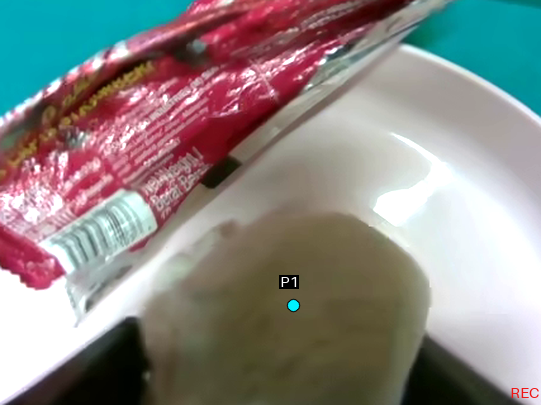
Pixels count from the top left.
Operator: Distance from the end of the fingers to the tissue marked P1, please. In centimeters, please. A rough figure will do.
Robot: 1 cm.
